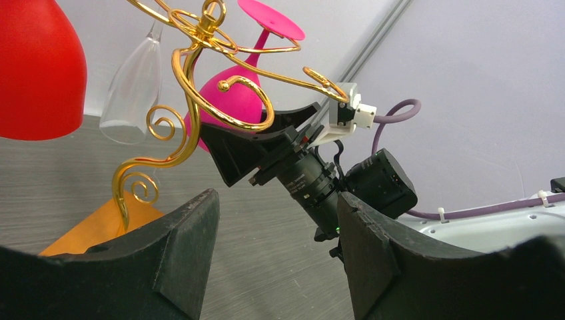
pixel (x=74, y=99) camera distance: 24 cm
distance from camera to pixel (x=18, y=47): 20 cm
nearest to cam (pixel (x=525, y=99)|pixel (x=504, y=240)): pixel (x=504, y=240)
pixel (x=139, y=251) depth value: 7 cm
far object pixel (x=389, y=83) vs pixel (x=192, y=251): pixel (x=389, y=83)
